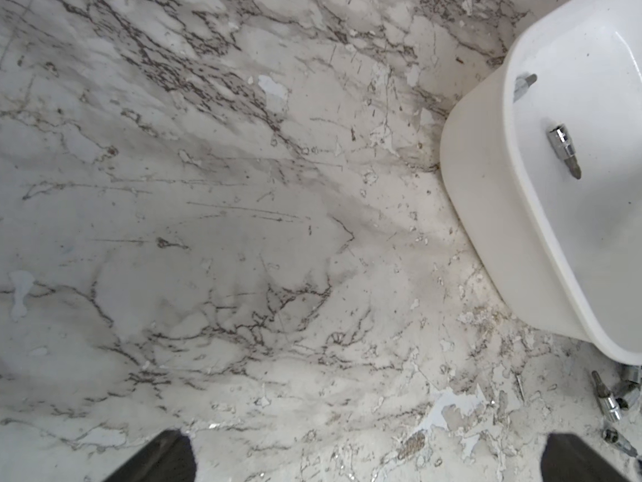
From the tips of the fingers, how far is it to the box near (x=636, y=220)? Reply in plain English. The straight-line distance between the gripper tips and the box is 29 cm.
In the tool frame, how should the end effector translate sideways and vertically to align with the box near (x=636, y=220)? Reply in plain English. The alignment correction needed for the box near (x=636, y=220) in gripper coordinates is 21 cm to the right and 3 cm down.
